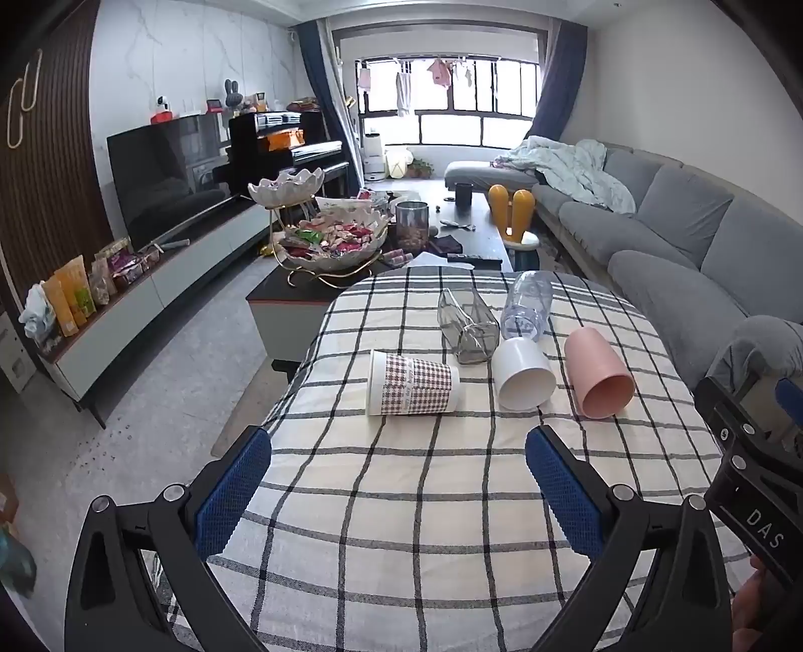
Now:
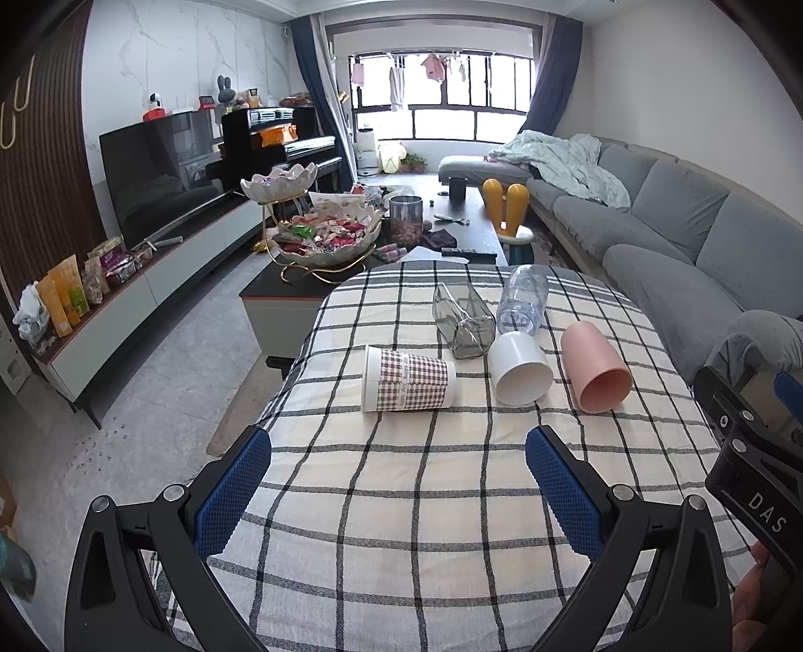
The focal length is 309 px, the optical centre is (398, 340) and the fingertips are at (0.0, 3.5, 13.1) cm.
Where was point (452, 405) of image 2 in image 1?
[455, 410]
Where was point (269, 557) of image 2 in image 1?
[272, 557]
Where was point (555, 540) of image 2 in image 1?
[556, 544]
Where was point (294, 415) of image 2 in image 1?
[299, 418]
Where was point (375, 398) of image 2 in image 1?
[379, 402]
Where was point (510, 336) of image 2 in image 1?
[513, 341]
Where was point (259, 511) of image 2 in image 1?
[263, 511]
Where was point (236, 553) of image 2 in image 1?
[239, 553]
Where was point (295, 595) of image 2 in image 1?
[297, 594]
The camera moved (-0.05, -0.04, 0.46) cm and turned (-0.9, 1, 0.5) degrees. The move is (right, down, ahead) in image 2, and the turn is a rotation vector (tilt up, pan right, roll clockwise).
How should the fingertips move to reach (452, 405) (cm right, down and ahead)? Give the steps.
In image 1: (455, 410)
Lens distortion: small
With the camera's turn undone = (455, 410) rotated by (0.9, -1, -0.5) degrees = (450, 404)
Parallax in x = 450 - 452 = -2 px, too small to triangulate
Depth by eye ~ 33.8 cm
Right of the camera ~ 6.1 cm
Down from the camera ~ 7.3 cm
From the fingertips = (right, down, depth) - fingertips = (6.1, 7.3, 33.8) - (0.0, 3.5, 13.1) = (6.1, 3.8, 20.7) cm
Would the fingertips close on that exact spot? no
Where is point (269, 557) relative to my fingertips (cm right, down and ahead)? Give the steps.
In image 1: (272, 557)
Lens distortion: too large to triangulate
Depth by eye ~ 19.5 cm
Right of the camera ~ -10.8 cm
Down from the camera ~ 18.3 cm
From the fingertips = (right, down, depth) - fingertips = (-10.8, 18.3, 19.5) - (0.0, 3.5, 13.1) = (-10.8, 14.8, 6.4) cm
Would the fingertips close on that exact spot? no
